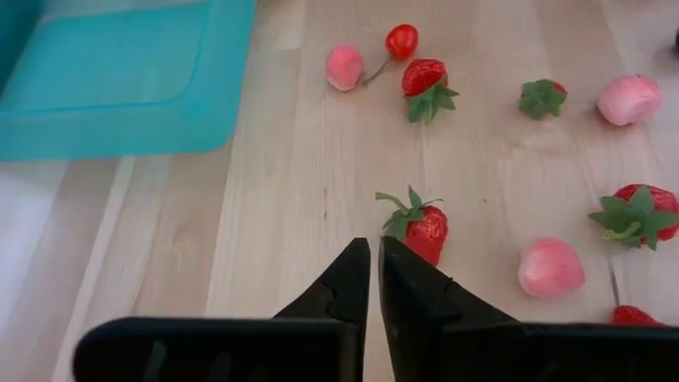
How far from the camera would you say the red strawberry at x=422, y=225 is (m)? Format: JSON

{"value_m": 0.184}

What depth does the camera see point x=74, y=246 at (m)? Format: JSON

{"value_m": 0.240}

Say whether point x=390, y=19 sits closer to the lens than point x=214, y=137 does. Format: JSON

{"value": false}

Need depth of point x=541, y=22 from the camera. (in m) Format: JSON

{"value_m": 0.262}

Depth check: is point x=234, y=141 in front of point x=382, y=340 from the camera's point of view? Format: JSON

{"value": false}

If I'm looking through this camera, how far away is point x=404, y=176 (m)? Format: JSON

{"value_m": 0.226}

